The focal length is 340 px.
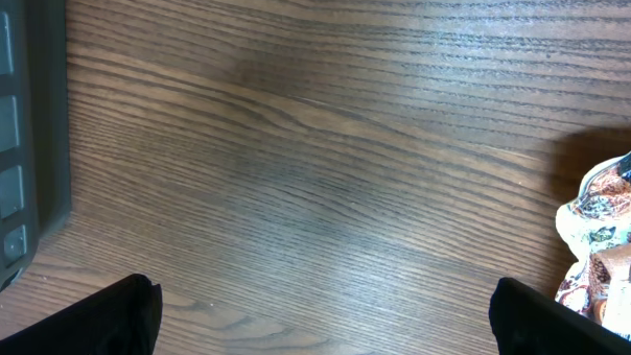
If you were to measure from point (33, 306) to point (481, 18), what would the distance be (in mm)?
382

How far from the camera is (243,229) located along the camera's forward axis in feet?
0.729

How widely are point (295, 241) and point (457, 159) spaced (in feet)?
0.362

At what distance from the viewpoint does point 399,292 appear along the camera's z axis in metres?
0.224

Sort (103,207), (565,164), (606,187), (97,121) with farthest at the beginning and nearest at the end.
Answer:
(103,207), (97,121), (565,164), (606,187)

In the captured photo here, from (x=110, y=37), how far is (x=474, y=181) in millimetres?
220

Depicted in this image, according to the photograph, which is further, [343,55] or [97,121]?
[97,121]

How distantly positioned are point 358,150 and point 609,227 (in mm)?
130

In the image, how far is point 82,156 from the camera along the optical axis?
0.720 ft

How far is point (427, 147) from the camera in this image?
18.6cm

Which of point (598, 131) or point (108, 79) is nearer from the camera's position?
point (598, 131)

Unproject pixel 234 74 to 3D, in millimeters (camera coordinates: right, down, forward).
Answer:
(-45, -57, 187)

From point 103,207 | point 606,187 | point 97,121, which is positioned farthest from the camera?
point 103,207

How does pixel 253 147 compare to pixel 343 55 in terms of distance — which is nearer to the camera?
pixel 343 55

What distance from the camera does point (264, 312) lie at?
0.245 meters

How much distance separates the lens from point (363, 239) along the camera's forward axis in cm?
21.3

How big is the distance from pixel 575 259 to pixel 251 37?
226 millimetres

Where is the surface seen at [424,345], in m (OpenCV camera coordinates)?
(0.076, 0.117, 0.236)

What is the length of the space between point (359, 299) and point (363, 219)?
0.061 metres

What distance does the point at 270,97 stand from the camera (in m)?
0.188

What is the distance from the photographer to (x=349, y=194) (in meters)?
0.203

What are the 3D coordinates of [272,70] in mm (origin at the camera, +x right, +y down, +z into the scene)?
(-23, -58, 183)

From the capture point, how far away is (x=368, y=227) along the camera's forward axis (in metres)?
0.209
